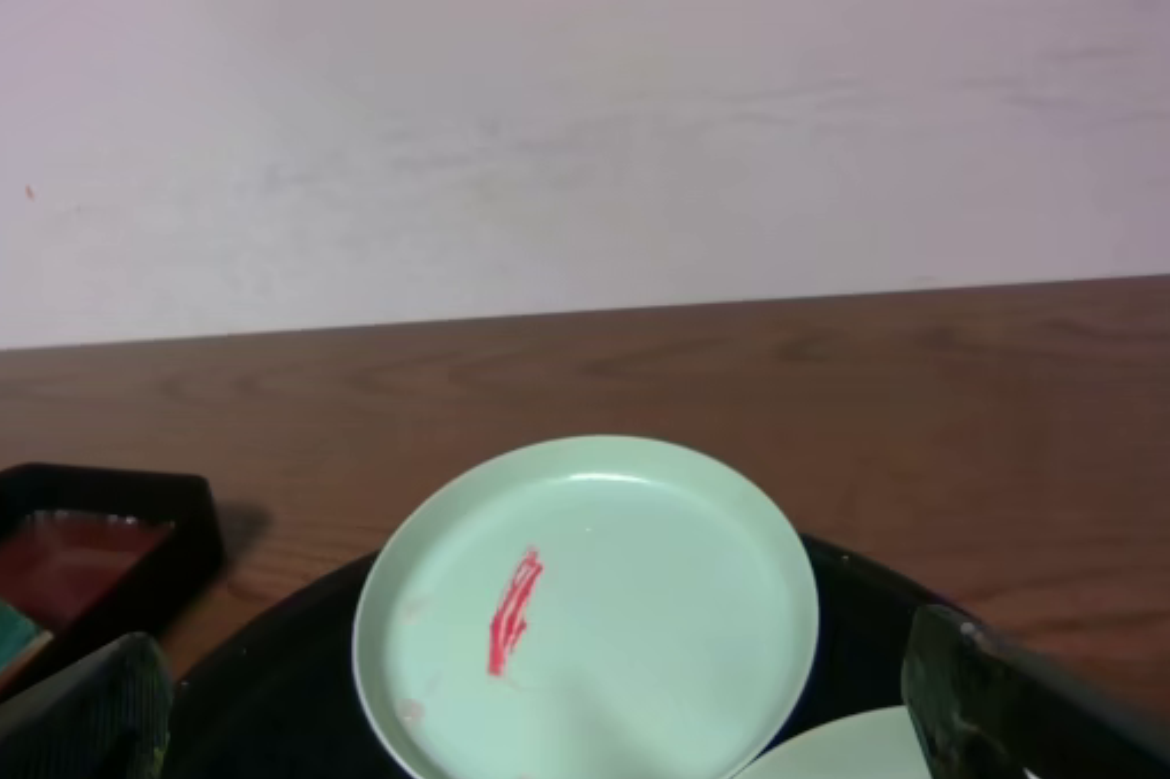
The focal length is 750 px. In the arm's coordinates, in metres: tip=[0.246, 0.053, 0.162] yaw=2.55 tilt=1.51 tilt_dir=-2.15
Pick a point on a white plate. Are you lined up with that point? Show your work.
White plate: at (575, 704)
Where the gripper would land if it went straight down: below the image
Offset right in the image ≈ -0.007 m
Offset up in the image ≈ 0.129 m
Image right, in the arm's axes = (cos(yaw), sin(yaw)) = (cos(2.55), sin(2.55)) = (-0.830, 0.558)
Image up, in the arm's axes = (-sin(yaw), cos(yaw)) = (-0.558, -0.830)
Move = offset right * image right + offset up * image up = -0.007 * (-0.830, 0.558) + 0.129 * (-0.558, -0.830) = (-0.066, -0.111) m
Target = tip + move = (0.246, 0.053) + (-0.066, -0.111) = (0.180, -0.058) m
Length of the move = sqrt((-0.066)^2 + (-0.111)^2) = 0.129 m
Lined up (within 0.02 m)? 0.129 >= 0.02, so no
